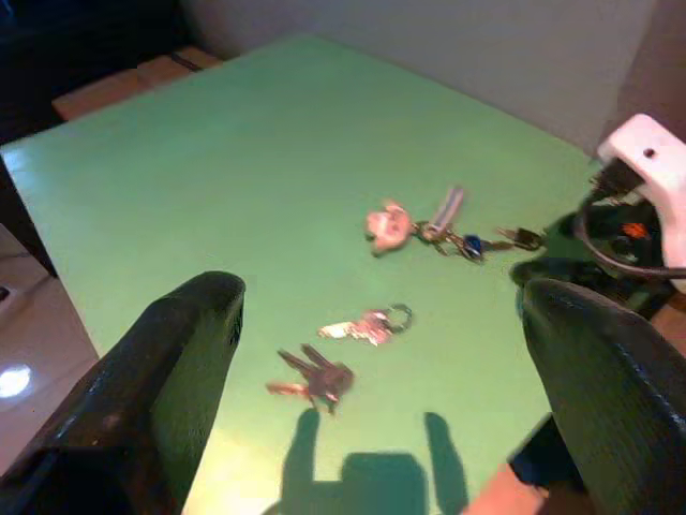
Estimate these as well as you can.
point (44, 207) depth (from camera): 42.0 centimeters
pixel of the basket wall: Not found
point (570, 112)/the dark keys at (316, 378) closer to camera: The dark keys at (316, 378)
